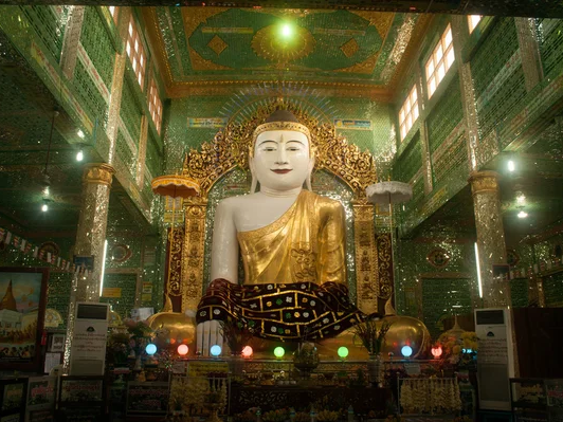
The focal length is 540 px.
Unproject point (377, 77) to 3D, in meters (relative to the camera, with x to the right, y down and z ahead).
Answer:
(1.97, -2.74, 11.19)

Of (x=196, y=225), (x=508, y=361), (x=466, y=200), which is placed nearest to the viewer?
(x=508, y=361)

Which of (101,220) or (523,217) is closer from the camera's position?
(101,220)

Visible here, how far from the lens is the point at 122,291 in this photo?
10.3 meters

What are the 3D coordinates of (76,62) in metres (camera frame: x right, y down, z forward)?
(-2.34, -1.69, 6.19)

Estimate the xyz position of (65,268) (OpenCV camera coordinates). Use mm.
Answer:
(-2869, 758, 7190)

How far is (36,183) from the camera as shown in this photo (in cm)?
837

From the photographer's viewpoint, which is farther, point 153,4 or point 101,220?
point 101,220

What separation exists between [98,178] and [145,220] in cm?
289

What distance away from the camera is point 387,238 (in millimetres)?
10418

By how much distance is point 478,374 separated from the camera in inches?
217

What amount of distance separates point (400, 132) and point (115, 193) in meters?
5.93

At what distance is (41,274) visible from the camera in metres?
6.39

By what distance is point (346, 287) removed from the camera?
28.0ft

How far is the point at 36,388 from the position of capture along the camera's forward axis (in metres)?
4.47

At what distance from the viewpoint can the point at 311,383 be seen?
5.30 metres

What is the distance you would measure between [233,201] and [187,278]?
1746mm

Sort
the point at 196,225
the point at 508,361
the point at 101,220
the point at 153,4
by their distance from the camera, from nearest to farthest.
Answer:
the point at 153,4 → the point at 508,361 → the point at 101,220 → the point at 196,225

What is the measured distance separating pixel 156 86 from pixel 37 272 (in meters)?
5.28

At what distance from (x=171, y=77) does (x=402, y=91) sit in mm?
4720

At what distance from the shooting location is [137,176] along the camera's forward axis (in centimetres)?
925

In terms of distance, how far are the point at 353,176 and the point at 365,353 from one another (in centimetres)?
412

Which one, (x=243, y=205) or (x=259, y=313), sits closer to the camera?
(x=259, y=313)
